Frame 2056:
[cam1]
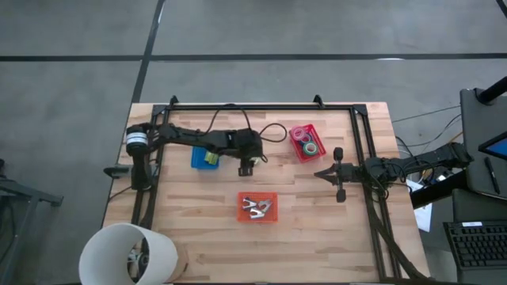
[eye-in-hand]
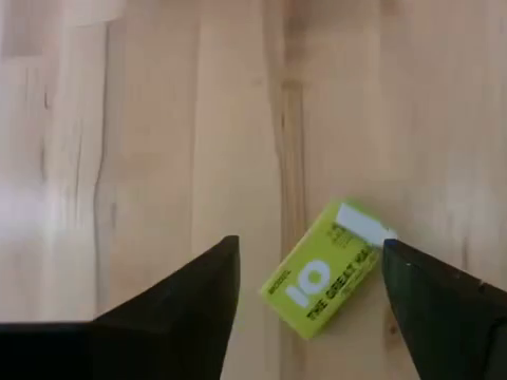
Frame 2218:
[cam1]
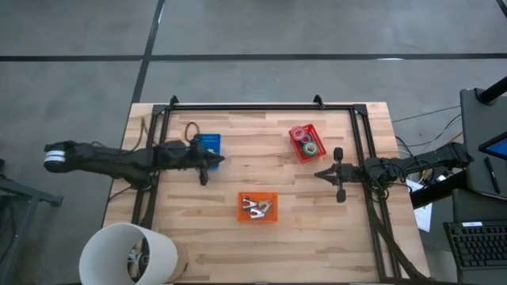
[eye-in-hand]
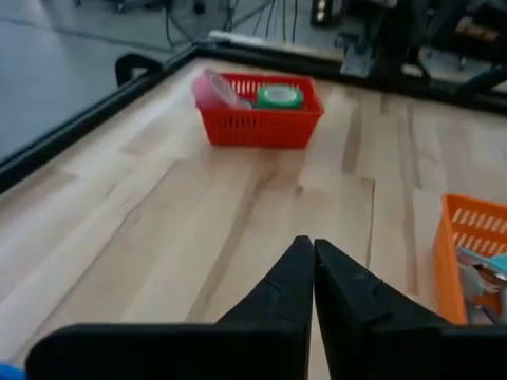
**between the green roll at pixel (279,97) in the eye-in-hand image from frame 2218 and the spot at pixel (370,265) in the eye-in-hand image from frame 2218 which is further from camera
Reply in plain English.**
Out of the green roll at pixel (279,97) in the eye-in-hand image from frame 2218 and the spot at pixel (370,265) in the eye-in-hand image from frame 2218, the one further from the camera is the green roll at pixel (279,97) in the eye-in-hand image from frame 2218.

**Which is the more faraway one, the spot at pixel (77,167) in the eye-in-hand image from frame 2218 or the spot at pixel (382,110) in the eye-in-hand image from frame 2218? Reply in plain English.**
Between the spot at pixel (77,167) in the eye-in-hand image from frame 2218 and the spot at pixel (382,110) in the eye-in-hand image from frame 2218, the one lying at greater depth is the spot at pixel (382,110) in the eye-in-hand image from frame 2218.

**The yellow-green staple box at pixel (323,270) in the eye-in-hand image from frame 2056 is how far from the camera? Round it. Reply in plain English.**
Looking through the camera, the yellow-green staple box at pixel (323,270) in the eye-in-hand image from frame 2056 is about 14 centimetres away.

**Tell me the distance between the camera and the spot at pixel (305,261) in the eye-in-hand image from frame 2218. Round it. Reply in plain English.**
The photo places the spot at pixel (305,261) in the eye-in-hand image from frame 2218 at a depth of 9 centimetres.

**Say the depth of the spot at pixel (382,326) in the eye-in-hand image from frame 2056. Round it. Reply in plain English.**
The camera depth at the spot at pixel (382,326) in the eye-in-hand image from frame 2056 is 14 centimetres.

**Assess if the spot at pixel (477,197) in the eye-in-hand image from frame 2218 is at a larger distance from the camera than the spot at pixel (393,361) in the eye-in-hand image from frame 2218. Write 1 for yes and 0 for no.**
1

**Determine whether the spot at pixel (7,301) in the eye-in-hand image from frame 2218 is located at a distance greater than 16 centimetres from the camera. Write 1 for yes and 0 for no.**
1

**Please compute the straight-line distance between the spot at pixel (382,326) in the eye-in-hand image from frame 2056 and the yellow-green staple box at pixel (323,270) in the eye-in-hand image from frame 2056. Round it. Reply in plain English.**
Straight-line distance, the spot at pixel (382,326) in the eye-in-hand image from frame 2056 to the yellow-green staple box at pixel (323,270) in the eye-in-hand image from frame 2056: 4 centimetres.

